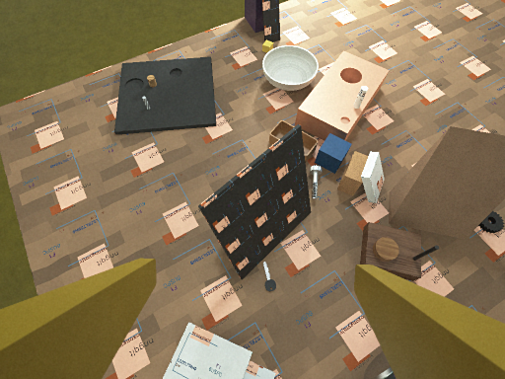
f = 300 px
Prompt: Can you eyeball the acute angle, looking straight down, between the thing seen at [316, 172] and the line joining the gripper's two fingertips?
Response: 84°

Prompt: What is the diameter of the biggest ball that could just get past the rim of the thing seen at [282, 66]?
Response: 12cm

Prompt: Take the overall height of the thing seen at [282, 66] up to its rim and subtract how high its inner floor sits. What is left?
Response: 4cm

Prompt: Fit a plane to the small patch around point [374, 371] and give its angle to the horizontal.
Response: 89°

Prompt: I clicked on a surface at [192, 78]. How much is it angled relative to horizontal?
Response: 0°

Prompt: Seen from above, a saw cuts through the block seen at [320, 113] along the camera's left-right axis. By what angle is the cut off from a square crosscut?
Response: 33°

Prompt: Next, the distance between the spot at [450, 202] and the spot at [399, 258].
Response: 12cm

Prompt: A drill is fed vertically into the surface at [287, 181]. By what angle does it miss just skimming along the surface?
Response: 18°

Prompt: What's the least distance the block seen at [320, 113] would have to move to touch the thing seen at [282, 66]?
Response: 2cm

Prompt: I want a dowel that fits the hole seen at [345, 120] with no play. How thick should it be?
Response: 2cm

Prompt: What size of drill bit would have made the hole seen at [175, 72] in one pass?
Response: 3cm

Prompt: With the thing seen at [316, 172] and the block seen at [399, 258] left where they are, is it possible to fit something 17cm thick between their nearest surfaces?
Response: nope

